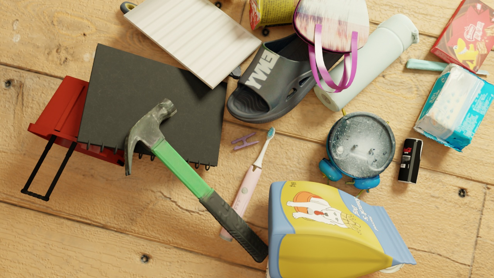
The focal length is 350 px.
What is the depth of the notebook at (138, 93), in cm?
59.9
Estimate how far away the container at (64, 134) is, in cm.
60.8
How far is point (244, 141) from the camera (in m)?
0.66
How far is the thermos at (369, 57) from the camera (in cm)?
64.3
